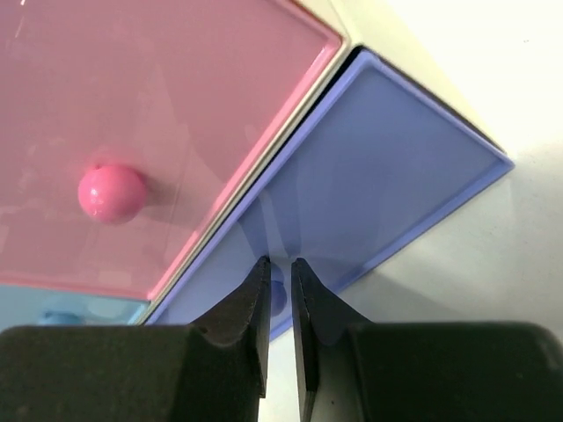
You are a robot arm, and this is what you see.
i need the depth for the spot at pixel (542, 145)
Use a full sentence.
The scene depth at the spot at pixel (542, 145) is 118 mm.
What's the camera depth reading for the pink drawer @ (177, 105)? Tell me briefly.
The pink drawer @ (177, 105) is at a depth of 92 mm.
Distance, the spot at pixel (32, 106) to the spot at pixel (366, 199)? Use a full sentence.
In the real scene, the spot at pixel (32, 106) and the spot at pixel (366, 199) are separated by 103 mm, point to point.
